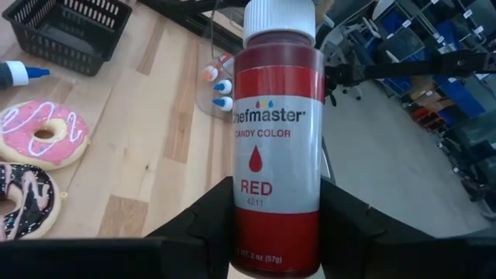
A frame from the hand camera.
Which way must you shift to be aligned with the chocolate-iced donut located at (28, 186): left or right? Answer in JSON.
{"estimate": "left"}
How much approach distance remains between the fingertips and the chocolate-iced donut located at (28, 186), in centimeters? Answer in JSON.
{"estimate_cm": 10.7}
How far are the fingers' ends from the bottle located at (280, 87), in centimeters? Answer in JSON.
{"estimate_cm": 4.6}
